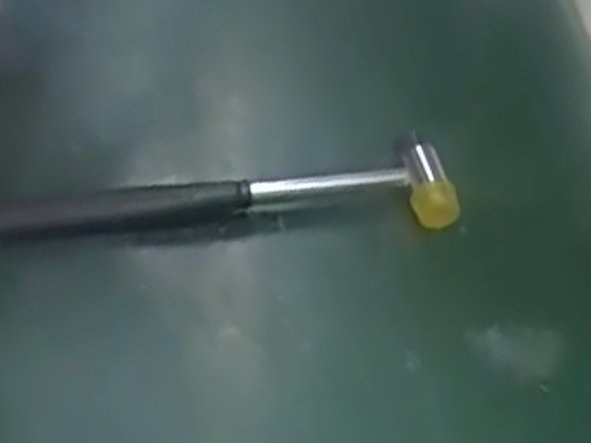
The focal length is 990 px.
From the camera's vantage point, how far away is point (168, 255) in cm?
50.8

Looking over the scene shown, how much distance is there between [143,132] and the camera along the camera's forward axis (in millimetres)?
639

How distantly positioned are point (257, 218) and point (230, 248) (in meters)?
0.024

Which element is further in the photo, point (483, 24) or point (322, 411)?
point (483, 24)

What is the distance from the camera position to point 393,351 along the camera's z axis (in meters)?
0.480

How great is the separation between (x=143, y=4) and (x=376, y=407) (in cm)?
25.1

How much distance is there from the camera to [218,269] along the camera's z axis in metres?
0.503

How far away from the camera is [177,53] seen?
1.951ft

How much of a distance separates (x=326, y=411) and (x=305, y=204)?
12.2 centimetres

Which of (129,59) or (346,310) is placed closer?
(346,310)

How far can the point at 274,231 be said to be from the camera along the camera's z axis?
0.523m

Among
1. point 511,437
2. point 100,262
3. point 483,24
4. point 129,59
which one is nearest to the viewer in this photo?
point 511,437

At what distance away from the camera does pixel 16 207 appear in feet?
1.640

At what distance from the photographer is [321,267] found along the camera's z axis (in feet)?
1.658

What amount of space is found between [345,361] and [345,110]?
0.905 feet

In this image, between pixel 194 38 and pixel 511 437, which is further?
pixel 194 38

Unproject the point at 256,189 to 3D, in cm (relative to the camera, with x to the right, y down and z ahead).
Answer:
(-2.0, -1.7, 51.6)

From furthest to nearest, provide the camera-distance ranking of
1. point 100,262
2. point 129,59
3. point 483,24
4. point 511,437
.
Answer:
point 483,24 → point 129,59 → point 100,262 → point 511,437

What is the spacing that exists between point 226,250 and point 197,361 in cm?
6.8

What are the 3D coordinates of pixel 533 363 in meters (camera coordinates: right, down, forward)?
(0.116, 0.069, 0.478)

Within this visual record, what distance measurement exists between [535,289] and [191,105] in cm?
24.0

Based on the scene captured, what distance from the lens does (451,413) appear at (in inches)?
18.15

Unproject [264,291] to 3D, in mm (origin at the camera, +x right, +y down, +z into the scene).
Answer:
(-15, 35, 491)
